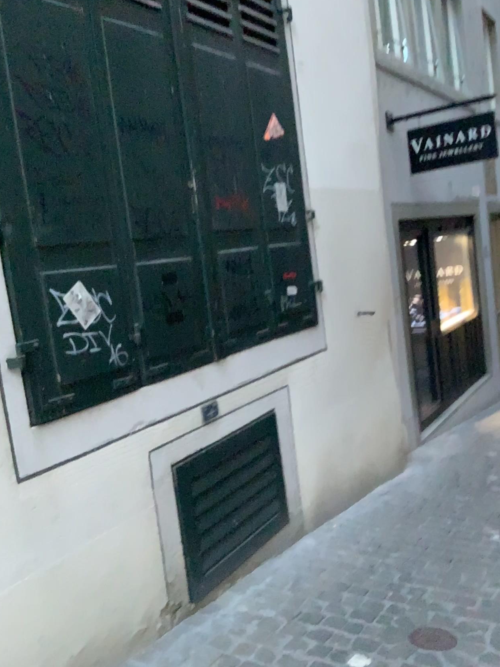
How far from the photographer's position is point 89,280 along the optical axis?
2376 mm

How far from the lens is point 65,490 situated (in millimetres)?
2258

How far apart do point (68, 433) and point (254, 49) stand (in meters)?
2.29

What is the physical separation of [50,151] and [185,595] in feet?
6.20

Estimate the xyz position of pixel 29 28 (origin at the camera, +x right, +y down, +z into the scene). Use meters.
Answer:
(-0.75, -1.03, 2.18)

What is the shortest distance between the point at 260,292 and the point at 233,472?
3.10 ft

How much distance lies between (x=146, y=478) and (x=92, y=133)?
1.36 metres

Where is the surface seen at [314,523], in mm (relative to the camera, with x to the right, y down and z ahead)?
(382, 1121, 3786)

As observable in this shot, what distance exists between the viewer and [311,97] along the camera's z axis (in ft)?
12.8

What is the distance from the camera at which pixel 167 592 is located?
105 inches

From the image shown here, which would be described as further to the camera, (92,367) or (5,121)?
(92,367)

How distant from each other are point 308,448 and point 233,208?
4.85 ft

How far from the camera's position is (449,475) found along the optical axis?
4769mm

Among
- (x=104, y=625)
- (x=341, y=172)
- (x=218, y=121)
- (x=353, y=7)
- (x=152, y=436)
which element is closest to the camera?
(x=104, y=625)

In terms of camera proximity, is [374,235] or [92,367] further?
[374,235]

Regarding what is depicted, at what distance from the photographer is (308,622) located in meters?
2.69

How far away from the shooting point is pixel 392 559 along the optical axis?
3.31m

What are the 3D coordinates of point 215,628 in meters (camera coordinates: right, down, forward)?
(-0.14, 1.23, 2.67)

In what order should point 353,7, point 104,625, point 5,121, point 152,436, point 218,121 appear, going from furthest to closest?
point 353,7, point 218,121, point 152,436, point 104,625, point 5,121

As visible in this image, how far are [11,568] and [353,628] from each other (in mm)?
1396

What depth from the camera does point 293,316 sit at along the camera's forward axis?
3678mm

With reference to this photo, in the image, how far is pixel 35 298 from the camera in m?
2.17
